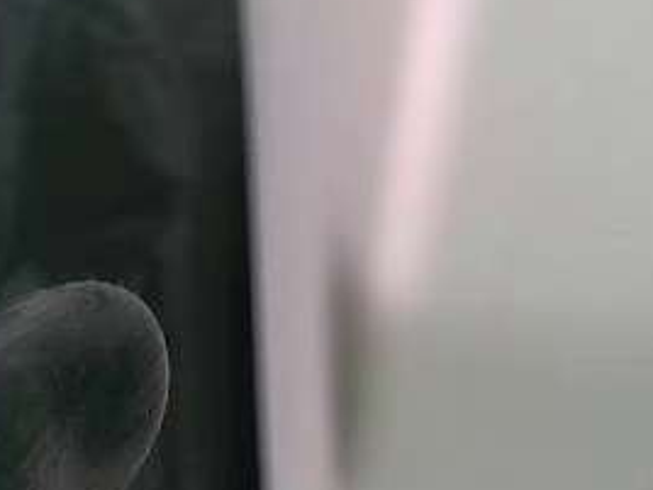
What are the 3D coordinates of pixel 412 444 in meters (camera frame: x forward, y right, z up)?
(0.080, 0.007, -0.016)

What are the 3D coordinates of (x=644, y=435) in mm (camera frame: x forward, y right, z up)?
(72, 24, -14)

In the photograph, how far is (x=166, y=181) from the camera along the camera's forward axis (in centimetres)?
31.7

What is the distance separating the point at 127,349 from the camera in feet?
0.300

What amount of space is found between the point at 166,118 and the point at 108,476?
0.894 feet

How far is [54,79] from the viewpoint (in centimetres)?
36.8

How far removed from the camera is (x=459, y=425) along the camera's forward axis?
79 mm

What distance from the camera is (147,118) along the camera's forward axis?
0.347 metres

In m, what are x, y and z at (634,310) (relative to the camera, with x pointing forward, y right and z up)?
(0.070, 0.022, -0.005)

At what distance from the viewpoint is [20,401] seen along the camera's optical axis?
7.3 centimetres

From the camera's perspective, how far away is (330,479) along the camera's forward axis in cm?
8.2

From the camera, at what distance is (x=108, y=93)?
36.1 cm

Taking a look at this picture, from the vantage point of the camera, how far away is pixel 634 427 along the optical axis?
7.3 centimetres
